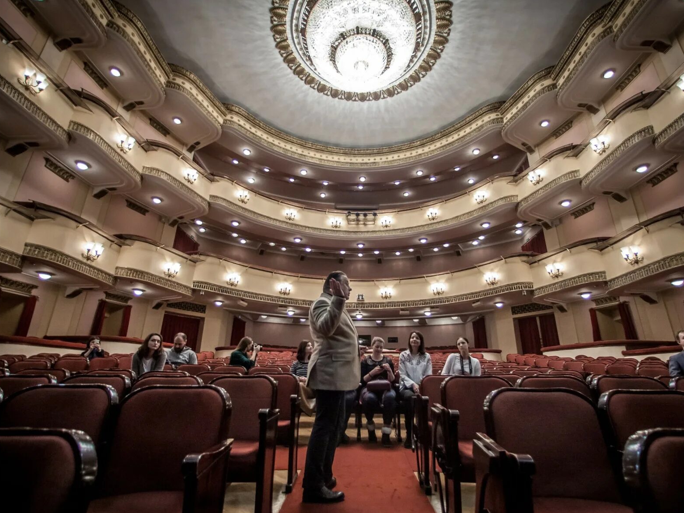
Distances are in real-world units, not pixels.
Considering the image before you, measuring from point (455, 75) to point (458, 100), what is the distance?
129 centimetres

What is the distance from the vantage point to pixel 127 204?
34.9 feet

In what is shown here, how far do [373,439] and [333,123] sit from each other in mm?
13355

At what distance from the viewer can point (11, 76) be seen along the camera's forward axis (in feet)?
21.2

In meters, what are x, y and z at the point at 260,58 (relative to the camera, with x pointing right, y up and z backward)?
(-2.77, 6.80, -11.19)

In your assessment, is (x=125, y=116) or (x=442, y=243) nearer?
(x=125, y=116)

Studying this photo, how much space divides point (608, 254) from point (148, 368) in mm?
10365

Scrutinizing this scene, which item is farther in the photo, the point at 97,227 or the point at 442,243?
the point at 442,243

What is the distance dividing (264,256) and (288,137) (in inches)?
217

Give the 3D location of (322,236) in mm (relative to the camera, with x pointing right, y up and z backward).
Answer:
(-786, 863, -13679)

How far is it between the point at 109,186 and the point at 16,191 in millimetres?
2278

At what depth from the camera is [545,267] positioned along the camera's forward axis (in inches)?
378

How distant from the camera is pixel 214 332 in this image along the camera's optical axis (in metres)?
12.7

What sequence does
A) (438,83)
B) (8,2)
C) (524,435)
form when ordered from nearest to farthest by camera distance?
(524,435), (8,2), (438,83)

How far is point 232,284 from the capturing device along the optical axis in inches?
455

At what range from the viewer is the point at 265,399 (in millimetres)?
2245

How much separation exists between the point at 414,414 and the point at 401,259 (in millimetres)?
12746

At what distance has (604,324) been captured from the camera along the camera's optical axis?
29.8 feet

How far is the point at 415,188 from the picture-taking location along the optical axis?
51.7ft

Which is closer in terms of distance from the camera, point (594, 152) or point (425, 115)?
point (594, 152)

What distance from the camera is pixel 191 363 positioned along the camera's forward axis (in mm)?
4840

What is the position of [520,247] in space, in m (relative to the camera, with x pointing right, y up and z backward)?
(7.36, 0.34, -12.62)

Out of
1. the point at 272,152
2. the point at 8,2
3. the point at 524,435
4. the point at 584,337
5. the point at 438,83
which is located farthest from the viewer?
the point at 272,152
